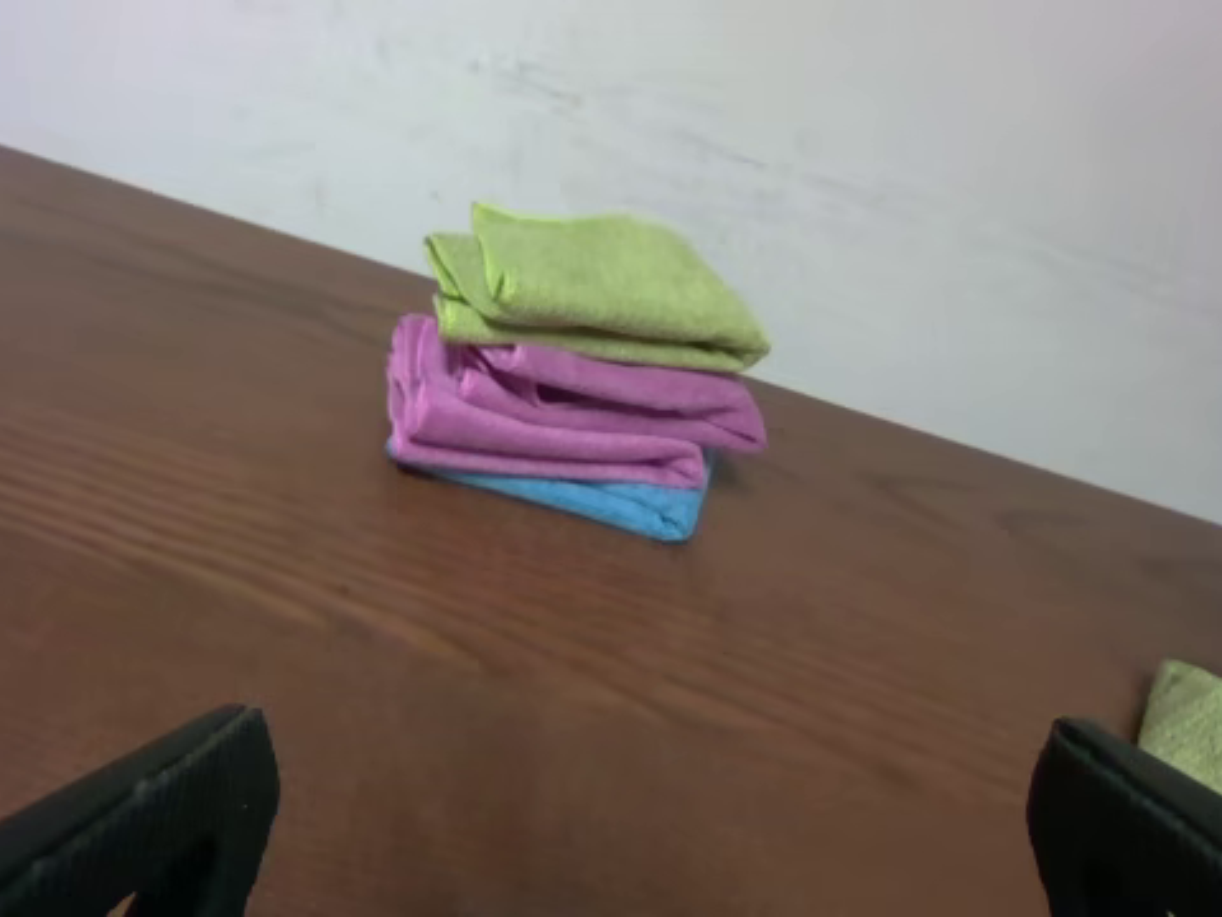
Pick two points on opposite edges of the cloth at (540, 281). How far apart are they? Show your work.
Actual size: about 15.2 cm
Edge pixels: (433, 272), (740, 300)
Apparent size = sqrt((740 - 433)^2 + (300 - 272)^2) = 308 px
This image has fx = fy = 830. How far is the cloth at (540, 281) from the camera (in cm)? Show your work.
Distance = focal length * actual size / apparent size = 830 * 15.2 / 308 = 41.0 cm
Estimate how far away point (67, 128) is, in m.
0.60
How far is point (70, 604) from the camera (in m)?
0.28
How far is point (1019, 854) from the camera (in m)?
0.31
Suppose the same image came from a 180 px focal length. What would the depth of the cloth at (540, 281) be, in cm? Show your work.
Distance = focal length * actual size / apparent size = 180 * 15.2 / 308 = 8.9 cm
